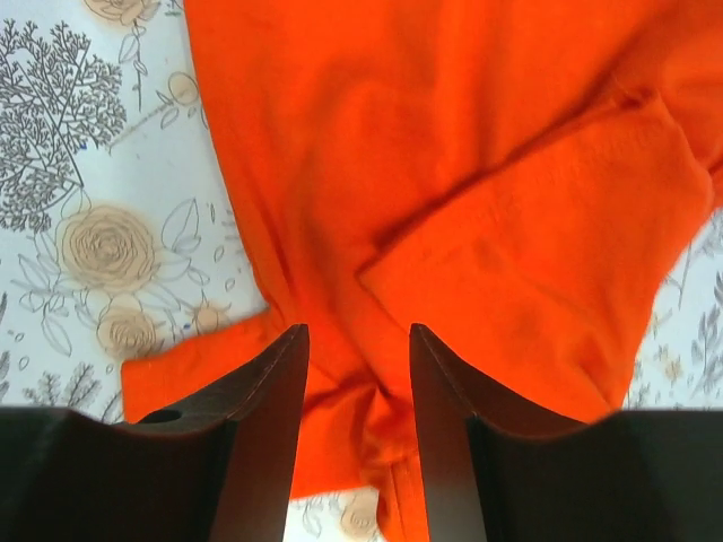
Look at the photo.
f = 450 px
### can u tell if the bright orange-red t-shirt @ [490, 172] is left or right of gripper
The answer is right.

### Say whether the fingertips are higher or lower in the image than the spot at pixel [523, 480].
The fingertips are higher in the image.

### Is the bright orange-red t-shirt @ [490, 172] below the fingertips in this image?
No.

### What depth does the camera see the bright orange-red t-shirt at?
About 20.7 centimetres.

